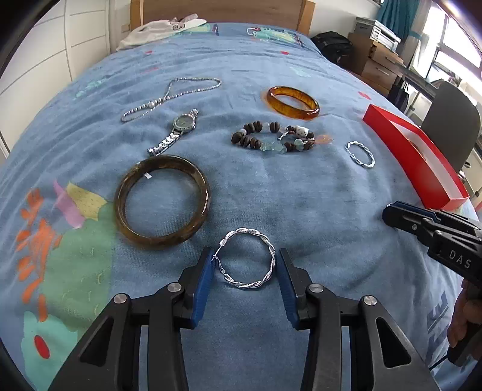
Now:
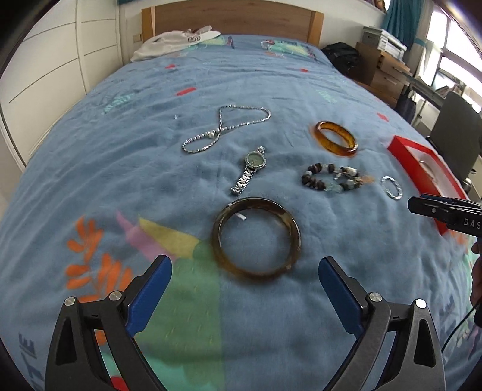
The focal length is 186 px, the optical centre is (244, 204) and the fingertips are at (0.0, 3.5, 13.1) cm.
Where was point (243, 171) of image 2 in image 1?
[169, 133]
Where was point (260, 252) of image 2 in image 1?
[160, 214]
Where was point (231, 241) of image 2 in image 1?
[133, 201]
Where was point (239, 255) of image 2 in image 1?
[137, 217]
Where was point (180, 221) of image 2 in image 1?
[95, 183]
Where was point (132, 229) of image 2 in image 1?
[61, 194]
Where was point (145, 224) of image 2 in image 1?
[70, 188]
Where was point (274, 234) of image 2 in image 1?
[181, 196]
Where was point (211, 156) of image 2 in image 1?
[140, 121]
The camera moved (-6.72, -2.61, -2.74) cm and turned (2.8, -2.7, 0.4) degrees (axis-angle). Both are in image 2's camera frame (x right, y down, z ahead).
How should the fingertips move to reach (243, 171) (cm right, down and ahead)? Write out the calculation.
Same point in image 1: (169, 133)
Lens distortion: too large to triangulate
Depth by eye ≈ 19.7 cm
Right of the camera = (x − centre x) × depth ÷ focal length = (243 − 244) × 19.7 ÷ 186 = -0.1 cm
Down from the camera = (y − centre y) × depth ÷ focal length = (171 − 204) × 19.7 ÷ 186 = -3.5 cm
From the fingertips = (right, down, depth) − fingertips = (-0.1, -3.5, 19.7) − (0.0, 3.5, 13.1) = (-0.1, -7.0, 6.6) cm
Between the fingers? no
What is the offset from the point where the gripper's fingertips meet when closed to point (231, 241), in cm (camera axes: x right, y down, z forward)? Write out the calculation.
Same point in image 1: (133, 201)
Lens distortion: too large to triangulate
Depth by eye ≈ 15.3 cm
Right of the camera = (x − centre x) × depth ÷ focal length = (231 − 244) × 15.3 ÷ 186 = -1.1 cm
Down from the camera = (y − centre y) × depth ÷ focal length = (241 − 204) × 15.3 ÷ 186 = 3.0 cm
From the fingertips = (right, down, depth) − fingertips = (-1.1, 3.0, 15.3) − (0.0, 3.5, 13.1) = (-1.1, -0.5, 2.2) cm
Between the fingers? no
